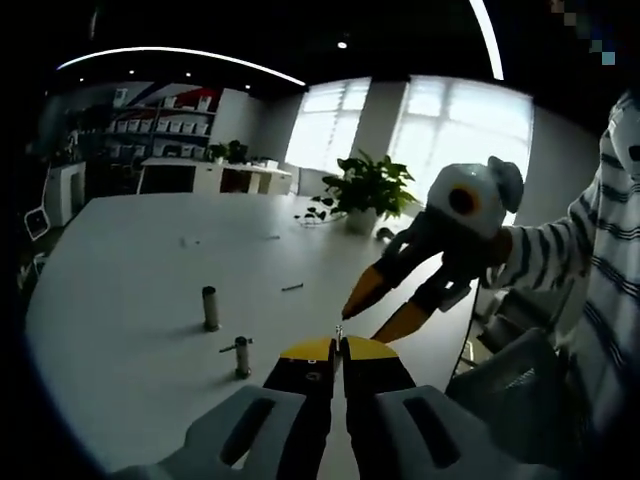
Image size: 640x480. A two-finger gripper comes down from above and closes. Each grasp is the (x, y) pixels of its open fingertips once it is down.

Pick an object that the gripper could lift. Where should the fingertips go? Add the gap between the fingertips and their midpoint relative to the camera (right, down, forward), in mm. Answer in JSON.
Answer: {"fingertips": [[213, 339], [263, 368]], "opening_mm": 69, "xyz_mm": [-109, 122, 195]}

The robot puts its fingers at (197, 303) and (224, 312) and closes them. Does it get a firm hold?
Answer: Yes

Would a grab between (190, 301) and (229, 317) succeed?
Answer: Yes

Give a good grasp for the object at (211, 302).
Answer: [[196, 309], [224, 308]]

